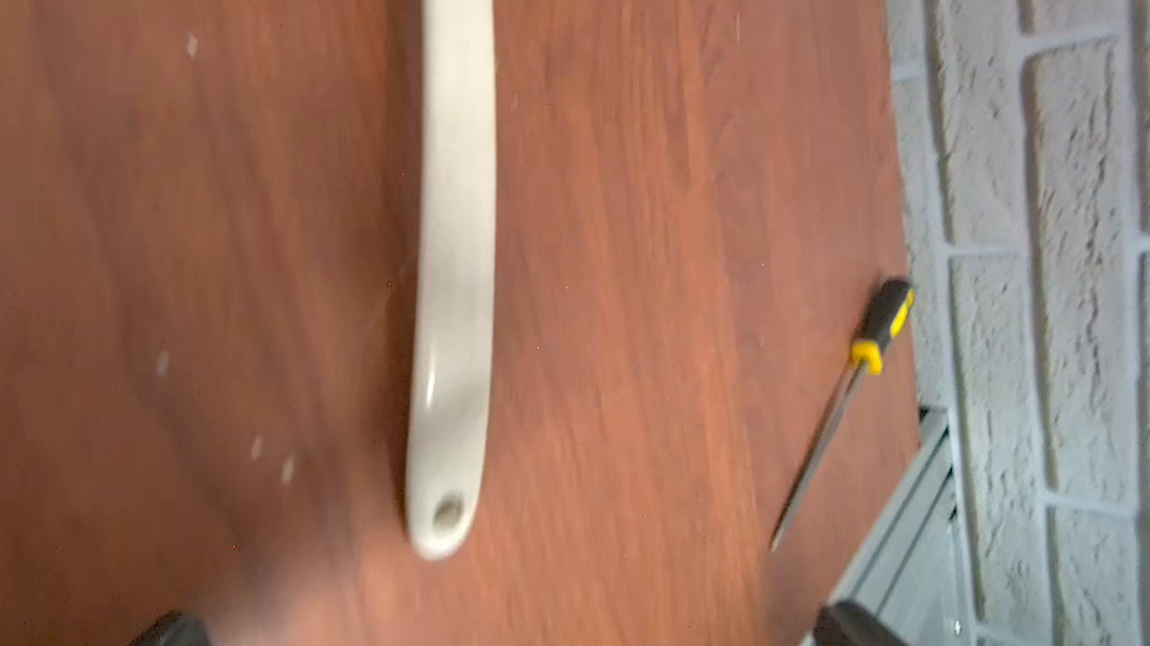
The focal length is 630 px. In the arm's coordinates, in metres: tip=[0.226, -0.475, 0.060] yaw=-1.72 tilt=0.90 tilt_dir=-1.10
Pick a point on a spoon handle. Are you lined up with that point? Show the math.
Spoon handle: pixel (456, 126)
Going straight down, the gripper lands at: (367, 540)
Gap right in the picture ≈ 0.012 m
Gap up in the picture ≈ 0.076 m
Picture right, in the arm's axes = (cos(yaw), sin(yaw)) = (cos(-1.72), sin(-1.72)) = (-0.149, -0.989)
Picture up, in the arm's axes = (-sin(yaw), cos(yaw)) = (0.989, -0.149)
Move = gap right * picture right + gap up * picture up = 0.012 * (-0.149, -0.989) + 0.076 * (0.989, -0.149) = (0.073, -0.023) m
Goal = tip + move = (0.226, -0.475) + (0.073, -0.023) = (0.299, -0.498) m
Length of the move = sqrt(0.073^2 + (-0.023)^2) = 0.077 m
Lined up (within 0.02 m)? 0.077 >= 0.02, so no
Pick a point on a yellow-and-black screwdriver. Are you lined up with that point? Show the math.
Yellow-and-black screwdriver: pixel (883, 317)
Going straight down, the gripper lands at: (367, 540)
Gap right in the picture ≈ 0.308 m
Gap up in the picture ≈ 0.023 m
Picture right, in the arm's axes = (cos(yaw), sin(yaw)) = (cos(-1.72), sin(-1.72)) = (-0.149, -0.989)
Picture up, in the arm's axes = (-sin(yaw), cos(yaw)) = (0.989, -0.149)
Move = gap right * picture right + gap up * picture up = 0.308 * (-0.149, -0.989) + 0.023 * (0.989, -0.149) = (-0.023, -0.308) m
Goal = tip + move = (0.226, -0.475) + (-0.023, -0.308) = (0.203, -0.783) m
Length of the move = sqrt((-0.023)^2 + (-0.308)^2) = 0.309 m
Lined up (within 0.02 m)? 0.309 >= 0.02, so no
